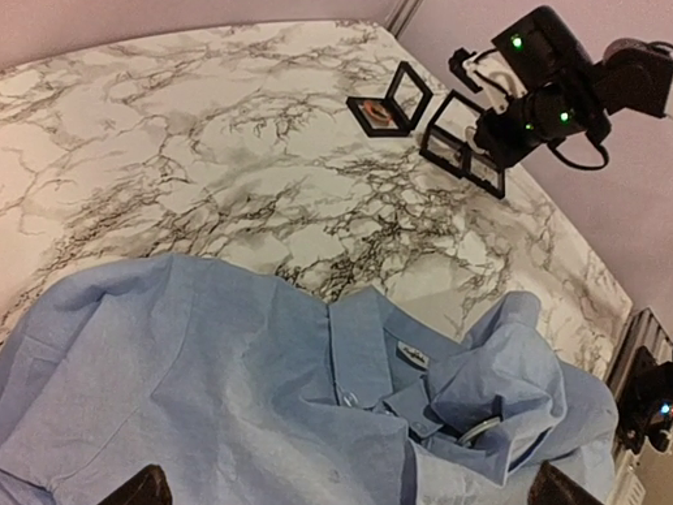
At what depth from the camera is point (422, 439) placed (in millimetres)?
307

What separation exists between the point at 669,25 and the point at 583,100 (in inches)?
14.46

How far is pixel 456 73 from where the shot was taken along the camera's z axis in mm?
471

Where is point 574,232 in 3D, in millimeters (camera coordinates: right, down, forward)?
(386, -35, 651)

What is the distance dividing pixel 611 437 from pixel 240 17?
2.391 feet

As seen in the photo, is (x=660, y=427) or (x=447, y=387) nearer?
(x=447, y=387)

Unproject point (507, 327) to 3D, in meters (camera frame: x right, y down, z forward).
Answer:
(0.124, 0.054, 0.304)

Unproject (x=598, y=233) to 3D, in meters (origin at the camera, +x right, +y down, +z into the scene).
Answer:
(0.463, -0.037, 0.694)

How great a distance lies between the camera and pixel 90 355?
0.265 metres

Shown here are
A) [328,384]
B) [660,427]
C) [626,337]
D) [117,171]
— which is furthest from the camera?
[626,337]

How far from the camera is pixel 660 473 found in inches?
18.13

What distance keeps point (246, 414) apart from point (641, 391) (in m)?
0.547

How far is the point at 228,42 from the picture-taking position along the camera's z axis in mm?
553

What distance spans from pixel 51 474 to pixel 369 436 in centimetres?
20.5

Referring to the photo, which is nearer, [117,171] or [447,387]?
[447,387]

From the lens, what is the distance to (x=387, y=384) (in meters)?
0.344

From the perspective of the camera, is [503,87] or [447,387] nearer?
[447,387]

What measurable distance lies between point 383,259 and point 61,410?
32.0 cm

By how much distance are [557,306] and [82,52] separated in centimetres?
67.5

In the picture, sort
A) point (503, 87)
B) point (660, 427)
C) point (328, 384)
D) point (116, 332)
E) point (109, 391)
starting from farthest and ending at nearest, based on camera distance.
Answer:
1. point (660, 427)
2. point (503, 87)
3. point (328, 384)
4. point (116, 332)
5. point (109, 391)

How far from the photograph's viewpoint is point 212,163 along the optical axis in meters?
0.425

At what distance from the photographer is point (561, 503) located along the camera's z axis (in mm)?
73

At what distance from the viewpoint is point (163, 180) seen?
390mm
